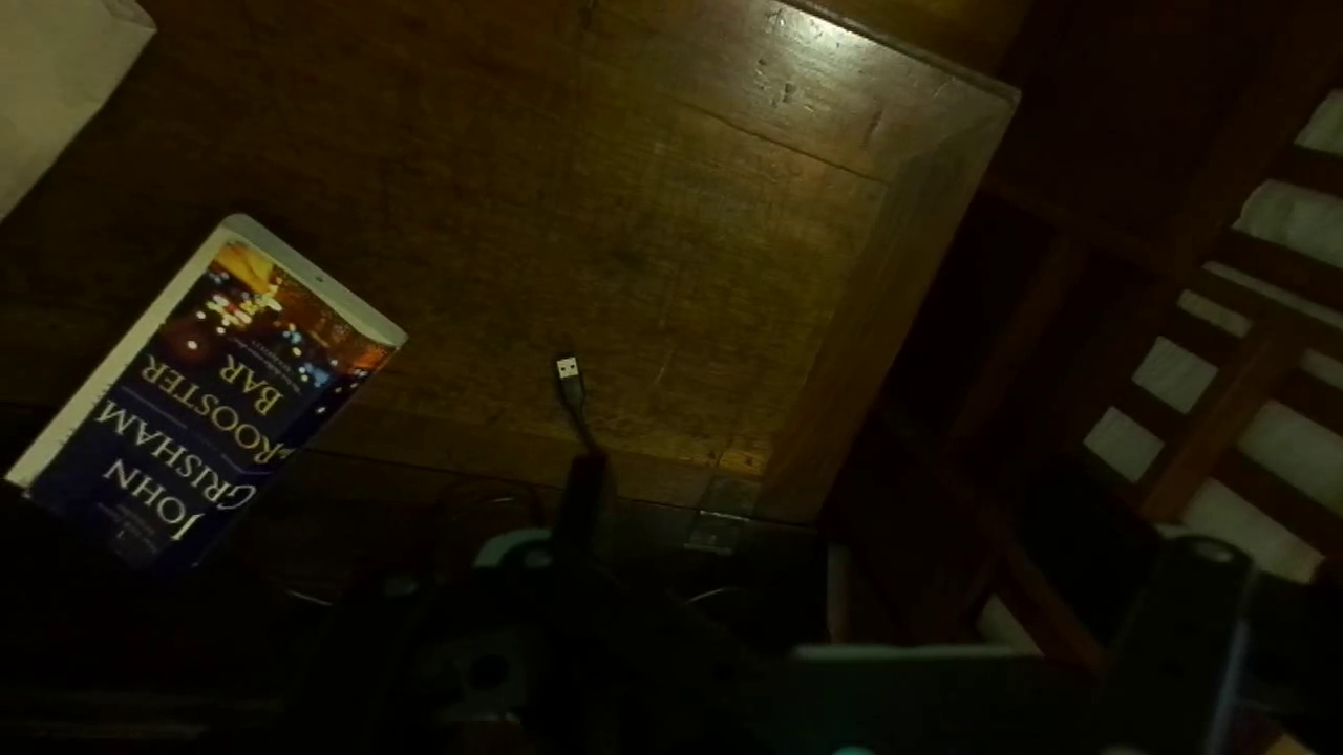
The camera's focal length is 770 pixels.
Query: The John Grisham paperback located at (209,409) length (centimeters)?
Result: Roughly 19.8 cm
Query: Guess how far the USB plug located at (569,370) is from the lens. [centimeters]
Result: Roughly 48.8 cm
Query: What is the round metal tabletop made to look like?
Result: It's wooden, with straight edges and a corner
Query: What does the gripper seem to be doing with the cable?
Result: Holding or moving it
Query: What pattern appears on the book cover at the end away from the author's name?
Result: It has blurry, glowing spots of light in warm and bluish colours.
